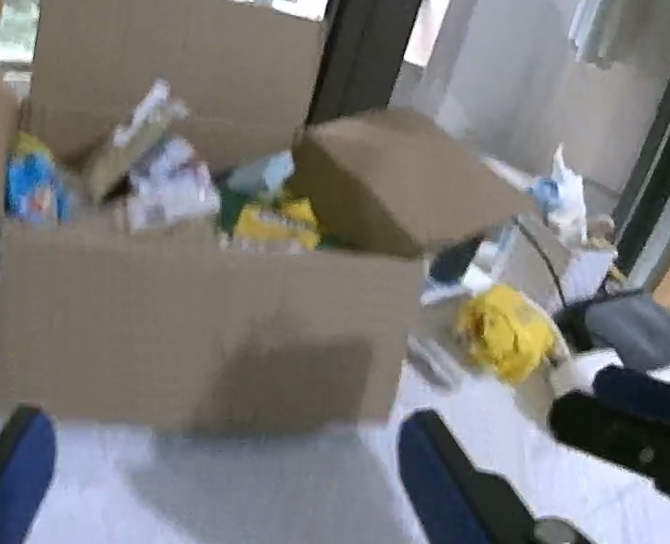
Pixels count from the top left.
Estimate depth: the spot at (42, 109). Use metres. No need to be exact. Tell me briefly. 0.42 metres or so.
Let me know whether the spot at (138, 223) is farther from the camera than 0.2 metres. yes
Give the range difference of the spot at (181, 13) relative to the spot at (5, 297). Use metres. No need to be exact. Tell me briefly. About 0.19 metres.
